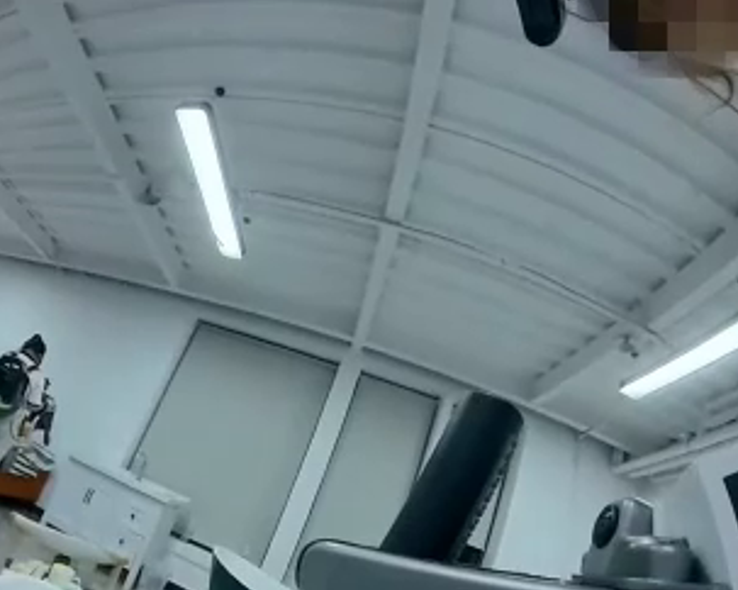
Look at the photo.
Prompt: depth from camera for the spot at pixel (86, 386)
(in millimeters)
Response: 2959

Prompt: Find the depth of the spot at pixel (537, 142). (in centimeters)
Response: 194

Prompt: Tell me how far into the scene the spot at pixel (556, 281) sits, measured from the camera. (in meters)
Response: 2.29

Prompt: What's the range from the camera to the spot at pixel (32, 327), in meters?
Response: 3.18

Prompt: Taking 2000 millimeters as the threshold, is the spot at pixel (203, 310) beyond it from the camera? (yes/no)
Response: Yes

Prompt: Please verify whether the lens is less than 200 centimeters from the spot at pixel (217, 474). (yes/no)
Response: No

